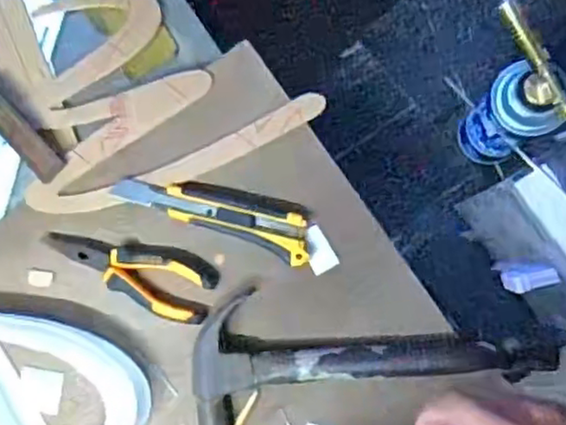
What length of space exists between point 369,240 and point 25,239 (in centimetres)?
31.5

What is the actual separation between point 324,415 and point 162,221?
0.719 feet

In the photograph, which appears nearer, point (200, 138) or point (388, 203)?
point (200, 138)

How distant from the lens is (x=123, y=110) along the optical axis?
23.86 inches

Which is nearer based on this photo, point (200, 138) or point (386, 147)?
point (200, 138)

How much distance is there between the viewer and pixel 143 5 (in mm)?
620

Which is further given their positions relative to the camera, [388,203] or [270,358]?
[388,203]

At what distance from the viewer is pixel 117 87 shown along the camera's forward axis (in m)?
0.613

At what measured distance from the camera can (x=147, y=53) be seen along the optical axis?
61.4cm

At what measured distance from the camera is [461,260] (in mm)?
755

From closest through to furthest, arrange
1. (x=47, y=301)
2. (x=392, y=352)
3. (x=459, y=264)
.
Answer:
(x=392, y=352), (x=47, y=301), (x=459, y=264)

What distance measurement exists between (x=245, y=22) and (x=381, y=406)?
453mm

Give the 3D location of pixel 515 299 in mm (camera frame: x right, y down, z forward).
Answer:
(251, 95, 732)

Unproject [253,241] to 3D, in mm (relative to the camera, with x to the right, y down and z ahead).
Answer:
(-26, 26, 578)

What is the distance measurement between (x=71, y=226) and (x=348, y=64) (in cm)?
38.2

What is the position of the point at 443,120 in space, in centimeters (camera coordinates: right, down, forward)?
(18.1, -10.3, 77.3)

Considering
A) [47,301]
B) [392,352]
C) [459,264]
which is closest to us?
[392,352]

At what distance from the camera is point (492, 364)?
52.8 centimetres

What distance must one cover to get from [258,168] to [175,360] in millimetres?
185

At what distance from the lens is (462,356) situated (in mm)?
532

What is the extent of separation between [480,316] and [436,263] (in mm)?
75

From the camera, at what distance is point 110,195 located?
23.08 inches

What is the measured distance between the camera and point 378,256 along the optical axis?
0.570 metres
